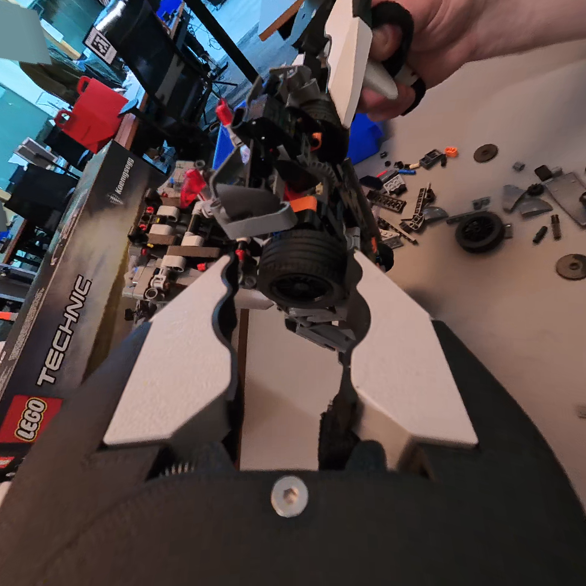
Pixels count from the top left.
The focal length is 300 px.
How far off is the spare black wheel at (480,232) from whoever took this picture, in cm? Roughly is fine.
31 centimetres.
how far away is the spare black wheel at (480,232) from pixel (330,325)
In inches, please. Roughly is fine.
9 inches.
